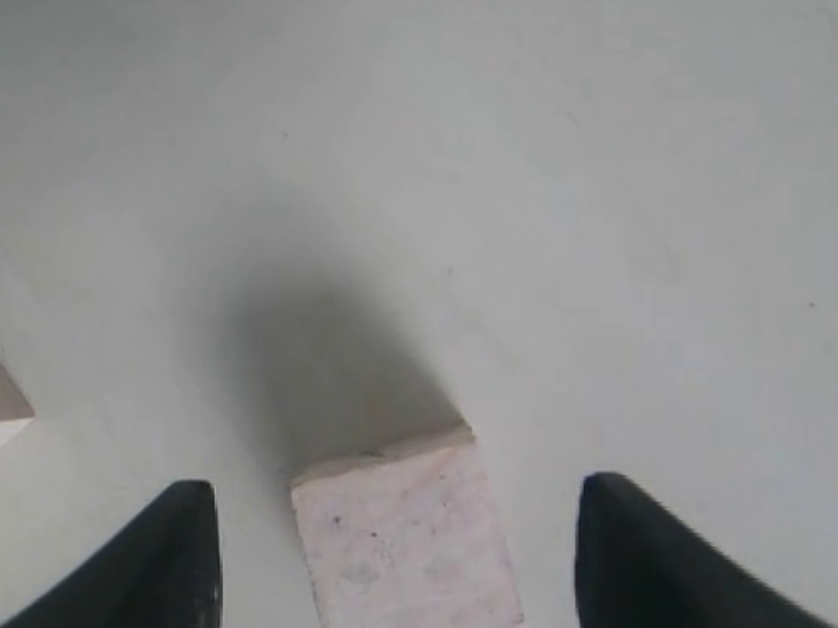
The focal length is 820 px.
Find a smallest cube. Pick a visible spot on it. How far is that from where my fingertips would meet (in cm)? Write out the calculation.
Where the fingertips would meet: pixel (398, 541), depth ≈ 12.0 cm
Smallest cube: pixel (408, 550), depth ≈ 16.3 cm
Ahead = object depth - fingertip depth = 16.3 - 12.0 = 4.3 cm
Right of the fingertips ≈ 0.2 cm
Down from the fingertips ≈ 1.4 cm
Distance = sqrt(ahead^2 + right^2 + down^2) = sqrt(4.3^2 + 0.2^2 + 1.4^2) = 4.5 cm
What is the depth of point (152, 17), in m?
0.215
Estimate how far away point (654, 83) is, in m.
0.206
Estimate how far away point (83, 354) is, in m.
0.211
